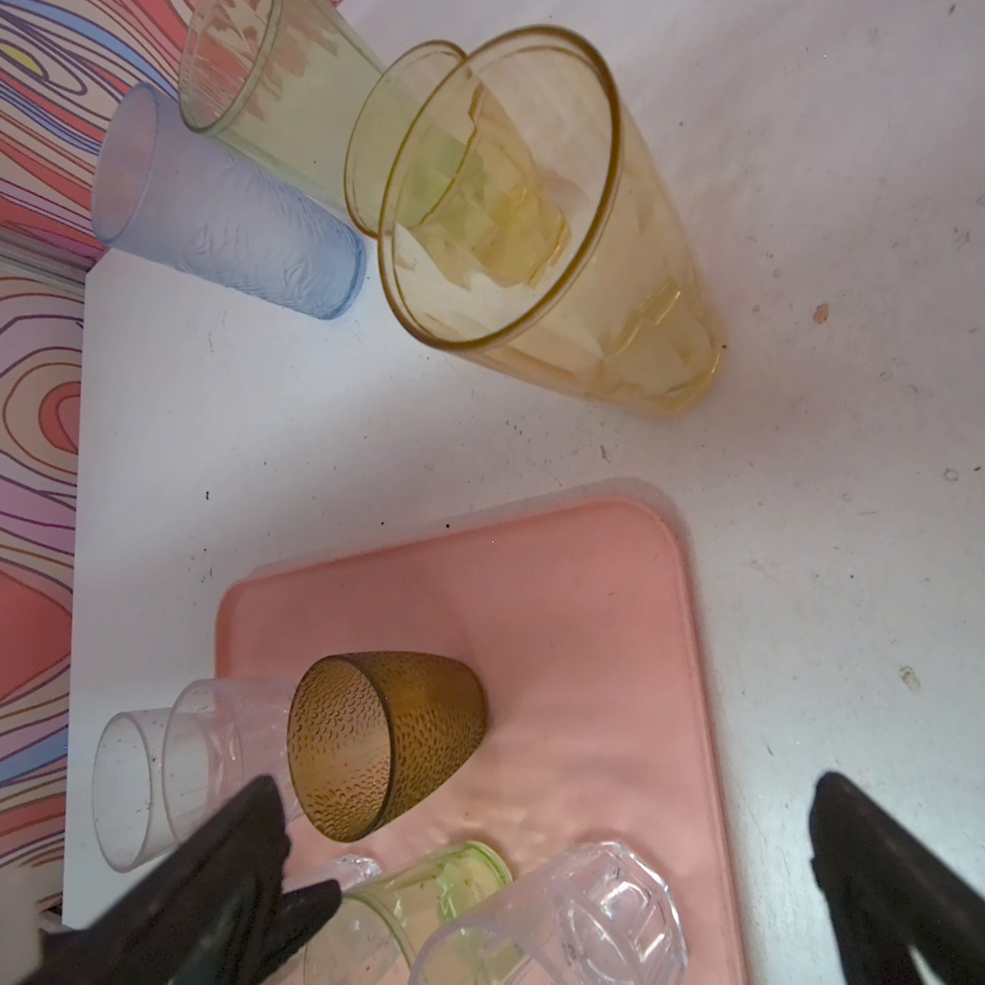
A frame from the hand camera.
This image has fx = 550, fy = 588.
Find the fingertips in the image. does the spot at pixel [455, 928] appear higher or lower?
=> lower
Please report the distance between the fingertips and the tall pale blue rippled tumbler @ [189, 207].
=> approx. 33.8 cm
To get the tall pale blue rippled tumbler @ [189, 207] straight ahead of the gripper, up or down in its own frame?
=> up
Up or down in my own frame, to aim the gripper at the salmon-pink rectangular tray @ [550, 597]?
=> down
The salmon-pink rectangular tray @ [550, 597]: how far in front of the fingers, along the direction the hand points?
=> approx. 16.8 cm
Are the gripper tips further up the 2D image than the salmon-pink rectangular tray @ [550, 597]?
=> no
